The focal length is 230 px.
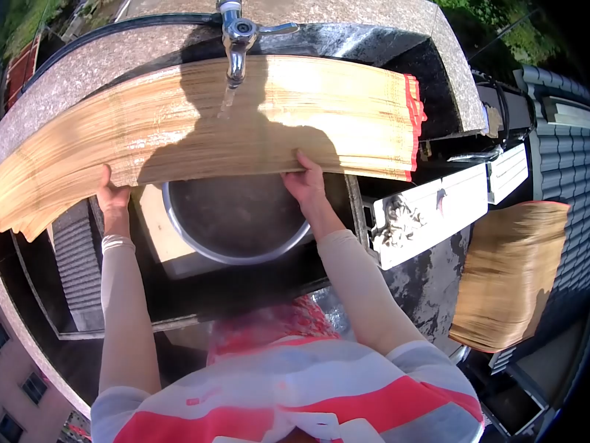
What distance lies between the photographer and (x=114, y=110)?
0.307 m

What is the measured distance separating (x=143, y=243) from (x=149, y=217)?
8.1cm

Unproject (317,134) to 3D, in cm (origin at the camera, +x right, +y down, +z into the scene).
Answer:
(5.1, -18.2, 45.2)

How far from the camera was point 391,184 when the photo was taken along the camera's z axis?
187.8 cm

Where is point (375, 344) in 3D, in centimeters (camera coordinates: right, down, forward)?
(10.9, 15.8, 25.1)

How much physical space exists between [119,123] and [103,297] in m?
0.342

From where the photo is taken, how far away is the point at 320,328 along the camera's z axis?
20.79 inches

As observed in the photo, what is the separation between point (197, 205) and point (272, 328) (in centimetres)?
34.0

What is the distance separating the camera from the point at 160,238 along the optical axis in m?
0.570

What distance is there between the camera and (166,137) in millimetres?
381

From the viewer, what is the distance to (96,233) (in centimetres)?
43.7

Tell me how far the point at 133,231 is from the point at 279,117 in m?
0.523

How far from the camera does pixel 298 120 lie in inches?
17.05

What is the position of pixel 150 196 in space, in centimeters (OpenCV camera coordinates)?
(-39.9, -7.0, 53.7)

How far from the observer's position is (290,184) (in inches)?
18.79

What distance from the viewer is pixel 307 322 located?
53.8 cm

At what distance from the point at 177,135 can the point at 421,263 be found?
1.674 meters

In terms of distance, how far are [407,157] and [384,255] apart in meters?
0.366
